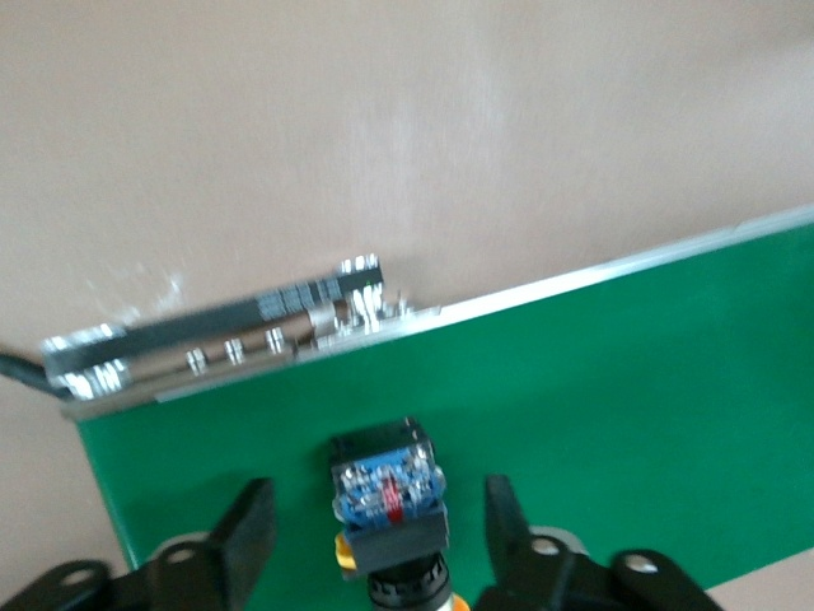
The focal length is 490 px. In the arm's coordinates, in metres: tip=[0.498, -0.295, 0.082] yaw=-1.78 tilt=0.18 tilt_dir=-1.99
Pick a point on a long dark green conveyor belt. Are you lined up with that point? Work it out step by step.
Long dark green conveyor belt: pixel (611, 382)
Going straight down, the gripper lands at: (380, 497)
Offset right in the image ≈ 0.095 m
Offset up in the image ≈ 0.027 m
Image right, in the arm's axes = (cos(yaw), sin(yaw)) = (cos(-1.78), sin(-1.78)) = (-0.208, -0.978)
Image up, in the arm's axes = (-sin(yaw), cos(yaw)) = (0.978, -0.208)
Move = offset right × image right + offset up × image up = 0.095 × (-0.208, -0.978) + 0.027 × (0.978, -0.208) = (0.007, -0.099) m
Goal = tip + move = (0.498, -0.295) + (0.007, -0.099) = (0.505, -0.394) m
Length of the move = √(0.007² + (-0.099)²) = 0.099 m
Lined up (within 0.02 m)? 0.099 ≥ 0.02, so no
